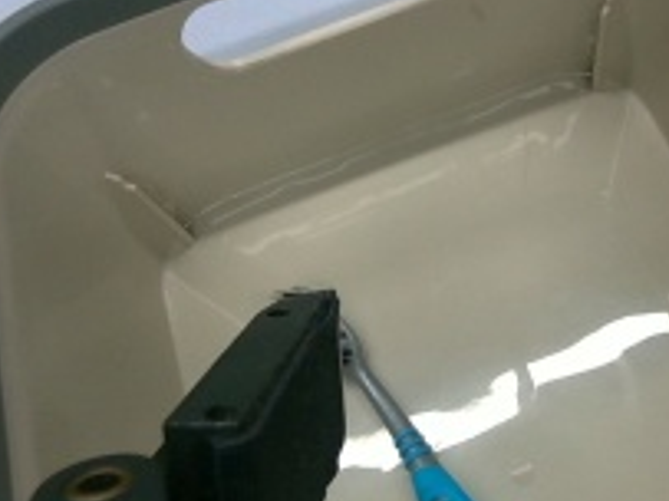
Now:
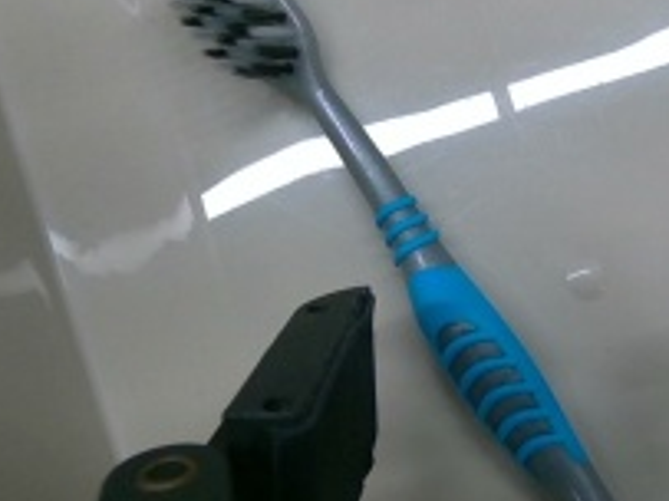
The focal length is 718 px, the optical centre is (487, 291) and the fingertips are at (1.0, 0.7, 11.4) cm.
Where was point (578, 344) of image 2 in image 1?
out of view
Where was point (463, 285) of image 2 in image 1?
[443, 475]
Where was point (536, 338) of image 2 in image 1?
out of view
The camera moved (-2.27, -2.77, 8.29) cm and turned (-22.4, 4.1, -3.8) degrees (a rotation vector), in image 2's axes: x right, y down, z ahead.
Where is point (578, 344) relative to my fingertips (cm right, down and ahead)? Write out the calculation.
Same point in image 1: out of view, so can't triangulate
Depth by eye ≈ 12.4 cm
Right of the camera = (x - centre x) * depth / focal length = (578 - 487) * 12.4 / 718 = 1.6 cm
Down from the camera = (y - centre y) * depth / focal length = (344 - 291) * 12.4 / 718 = 0.9 cm
Offset = (right, down, depth) - fingertips = (1.6, 0.9, 12.4) - (1.0, 0.7, 11.4) = (0.6, 0.2, 1.0) cm
Is that point where the fingertips would close? maybe
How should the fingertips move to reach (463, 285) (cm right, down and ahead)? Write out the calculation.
Same point in image 1: (443, 475)
Lens distortion: small
Corrected for the turn = (443, 475) rotated by (22.4, -4.1, 3.8) degrees = (389, 185)
Disparity in y = 185 - 285 = -100 px
Pixels from centre = 185 - 291 = -106 px
Depth = (focal length * move down - pixels from centre * move ahead) / disparity = (718 * (-2.77) - (-106) * 8.29) / (-100) = (-1988.86 - (-878.74)) / (-100) = -1110.12 / (-100) = 11.1 cm
Right of the camera = (x - centre x) * depth / focal length = (463 - 487) * 11.1 / 718 = -0.4 cm
Down from the camera = (y - centre y) * depth / focal length = (285 - 291) * 11.1 / 718 = -0.1 cm
Offset = (right, down, depth) - fingertips = (-0.4, -0.1, 11.1) - (1.0, 0.7, 11.4) = (-1.4, -0.8, -0.3) cm
Is that point where the fingertips would close? yes
